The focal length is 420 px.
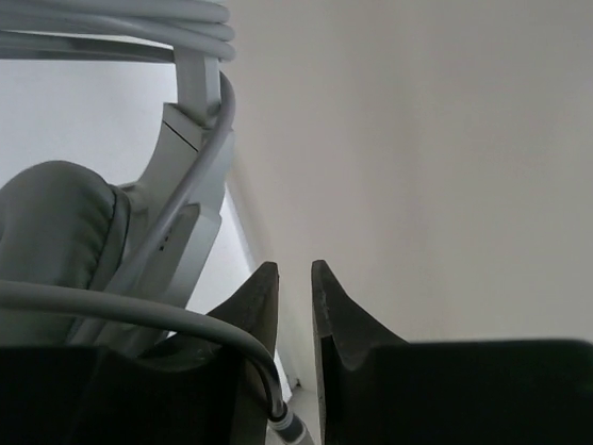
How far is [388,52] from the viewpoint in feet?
1.40

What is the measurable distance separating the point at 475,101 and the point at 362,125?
126mm

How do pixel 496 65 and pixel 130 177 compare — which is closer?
pixel 496 65

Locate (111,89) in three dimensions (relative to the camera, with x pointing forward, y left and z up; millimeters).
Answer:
(472, 207, 148)

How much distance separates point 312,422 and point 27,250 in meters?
0.77

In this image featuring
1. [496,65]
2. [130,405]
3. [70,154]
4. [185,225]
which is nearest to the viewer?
[130,405]

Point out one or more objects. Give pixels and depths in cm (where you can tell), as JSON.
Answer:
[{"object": "plug", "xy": [295, 437]}, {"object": "padded earcup", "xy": [31, 234], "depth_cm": 10.8}, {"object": "headband slider", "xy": [185, 181]}]

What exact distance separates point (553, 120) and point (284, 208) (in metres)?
0.36

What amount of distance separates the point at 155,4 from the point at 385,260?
1.669 feet

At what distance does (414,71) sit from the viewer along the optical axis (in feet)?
1.39

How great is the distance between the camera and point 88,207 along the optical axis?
0.11 m

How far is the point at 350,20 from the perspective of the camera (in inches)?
16.97

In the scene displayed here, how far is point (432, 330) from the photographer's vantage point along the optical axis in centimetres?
58.8

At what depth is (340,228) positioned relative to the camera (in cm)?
58.0

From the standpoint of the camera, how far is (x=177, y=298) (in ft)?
0.36

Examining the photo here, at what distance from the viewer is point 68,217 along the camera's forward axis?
110 millimetres

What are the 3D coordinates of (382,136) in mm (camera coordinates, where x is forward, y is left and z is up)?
(479, -99, 99)

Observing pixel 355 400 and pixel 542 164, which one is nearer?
pixel 355 400
